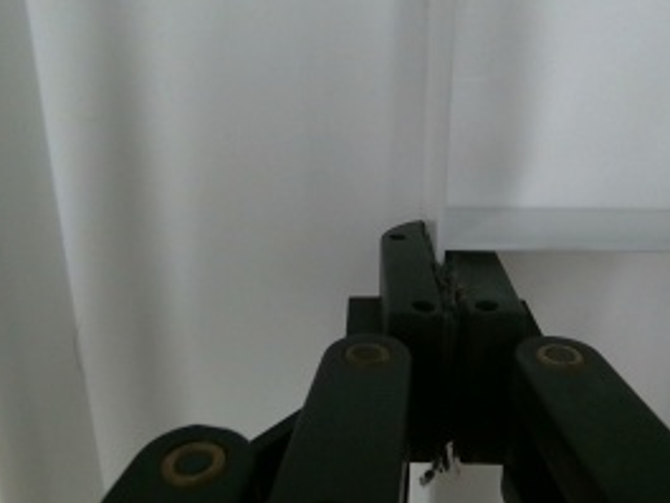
<question>The point at [307, 327] or the point at [403, 382], farther from camera? Return JSON.</question>
<answer>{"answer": "point at [307, 327]"}</answer>
<question>Looking at this photo, what's the depth of the point at [544, 203]? Answer in cm. Round it. Return JSON.</question>
<answer>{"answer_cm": 15}</answer>
<question>which one is more distant the point at [327, 178] or the point at [357, 489]
Return JSON.</question>
<answer>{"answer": "point at [327, 178]"}</answer>
<question>What's the distance to the point at [453, 302] from the camera position? Answer in cm. Round it. Return JSON.</question>
<answer>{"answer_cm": 9}</answer>
